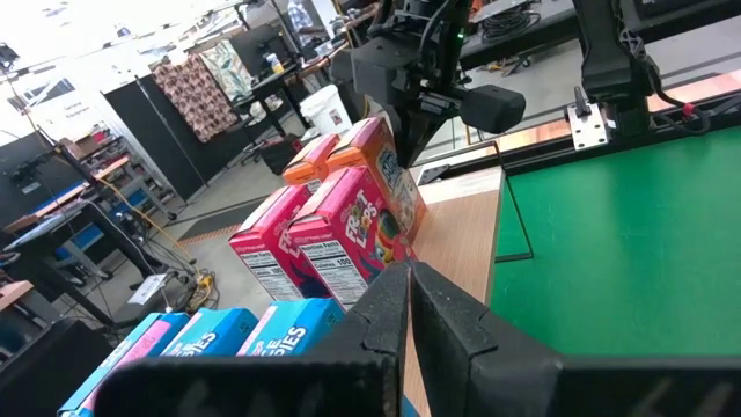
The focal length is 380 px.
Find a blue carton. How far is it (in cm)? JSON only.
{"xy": [212, 336], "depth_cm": 19.2}
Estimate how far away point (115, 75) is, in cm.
457.3
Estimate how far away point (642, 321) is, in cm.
37.5
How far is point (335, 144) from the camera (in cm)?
40.7
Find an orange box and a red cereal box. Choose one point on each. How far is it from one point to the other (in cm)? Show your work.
Orange box: pixel (364, 150), depth ≈ 34.7 cm
Red cereal box: pixel (345, 232), depth ≈ 26.1 cm
Gap in the image plane ≈ 7.2 cm
Depth gap = 34.7 - 26.1 = 8.6 cm
Distance = √(gap in the image plane² + depth gap²) = √(7.2² + 8.6²) = 11.2 cm
